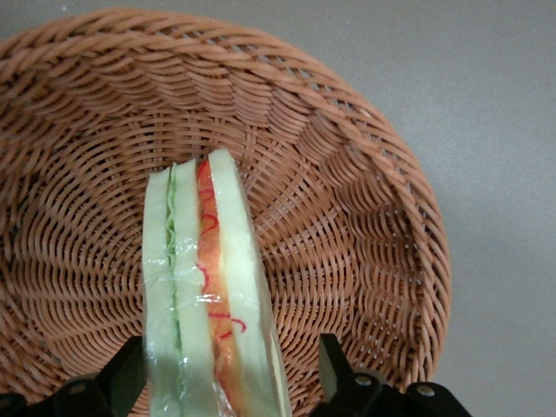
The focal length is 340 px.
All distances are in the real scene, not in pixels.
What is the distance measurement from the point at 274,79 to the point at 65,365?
0.23 meters

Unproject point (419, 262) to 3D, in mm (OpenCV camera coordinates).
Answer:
(70, 25, 170)

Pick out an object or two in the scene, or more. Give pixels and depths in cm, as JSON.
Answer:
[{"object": "sandwich", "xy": [204, 296], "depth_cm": 13.5}]

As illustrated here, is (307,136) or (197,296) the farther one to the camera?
(307,136)

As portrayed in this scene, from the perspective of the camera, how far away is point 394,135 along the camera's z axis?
15.1 centimetres

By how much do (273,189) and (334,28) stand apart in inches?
3.86

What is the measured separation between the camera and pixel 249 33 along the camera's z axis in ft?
0.45

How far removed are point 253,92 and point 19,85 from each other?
101 millimetres

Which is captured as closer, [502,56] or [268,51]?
[268,51]

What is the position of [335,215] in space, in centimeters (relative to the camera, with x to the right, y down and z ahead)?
(3.3, 0.2, 20.4)

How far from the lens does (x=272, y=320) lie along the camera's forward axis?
0.562 feet

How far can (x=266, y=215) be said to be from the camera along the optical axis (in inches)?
7.95

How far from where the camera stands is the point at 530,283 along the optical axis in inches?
9.44

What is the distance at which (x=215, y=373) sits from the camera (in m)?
0.13

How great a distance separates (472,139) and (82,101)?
0.22 metres

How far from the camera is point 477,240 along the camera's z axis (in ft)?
0.75

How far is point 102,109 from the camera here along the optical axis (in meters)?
0.18
